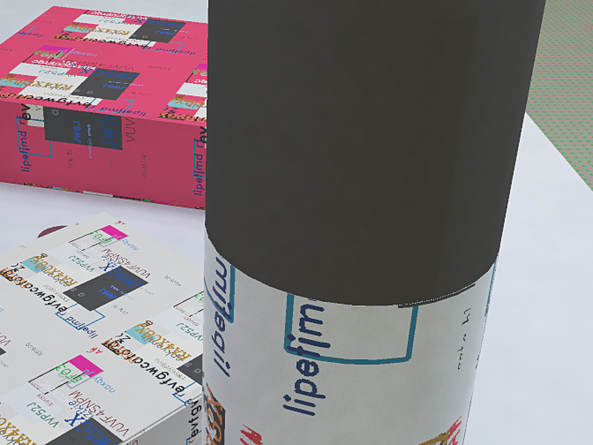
For the point at (532, 340) and the point at (379, 310), which is farther from the camera? Tell me briefly.
The point at (532, 340), by depth.

depth of the point at (502, 303)
Tell me briefly.
Close to 54.2 centimetres.

how far away is the point at (391, 27) from the camera in this shot
Tell me briefly.
About 21.8 centimetres.

